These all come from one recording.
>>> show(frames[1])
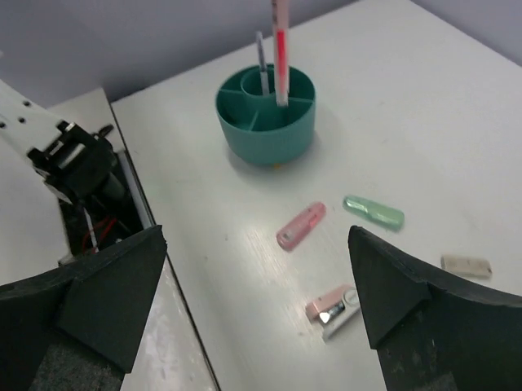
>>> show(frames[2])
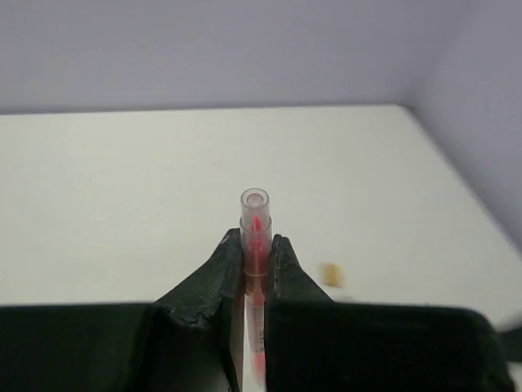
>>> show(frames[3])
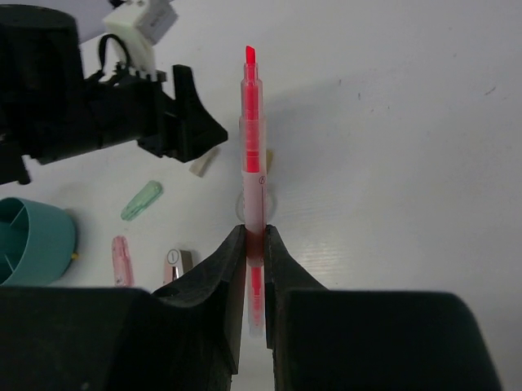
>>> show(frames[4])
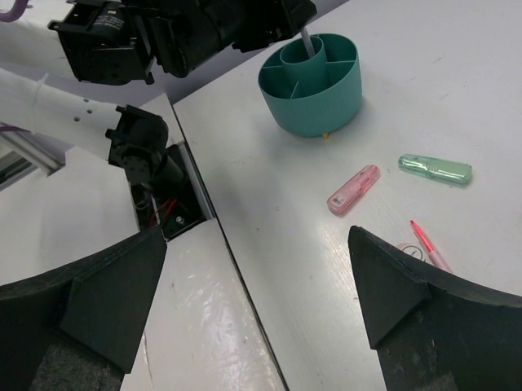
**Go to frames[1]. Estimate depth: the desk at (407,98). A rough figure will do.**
564 mm

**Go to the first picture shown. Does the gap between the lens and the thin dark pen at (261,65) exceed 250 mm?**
yep

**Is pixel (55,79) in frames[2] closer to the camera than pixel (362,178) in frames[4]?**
nope

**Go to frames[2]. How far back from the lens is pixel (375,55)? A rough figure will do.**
767 mm

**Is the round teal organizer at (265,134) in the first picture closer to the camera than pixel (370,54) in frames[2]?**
yep

